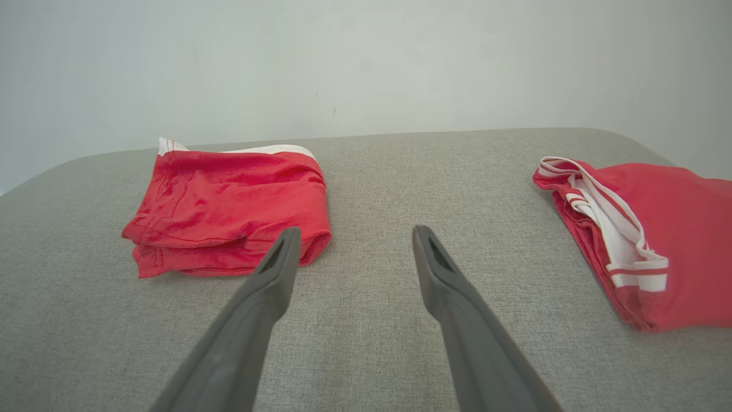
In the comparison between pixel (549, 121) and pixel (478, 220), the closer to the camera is pixel (478, 220).
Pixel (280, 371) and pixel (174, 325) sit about 94 mm from each other.
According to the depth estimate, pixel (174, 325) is 205 mm from the camera.
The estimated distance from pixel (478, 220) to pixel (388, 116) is 426 mm.
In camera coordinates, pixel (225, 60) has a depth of 561 mm.
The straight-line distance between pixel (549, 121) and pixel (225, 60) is 685 mm.
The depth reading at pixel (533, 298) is 197 mm.
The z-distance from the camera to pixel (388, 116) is 607 mm.
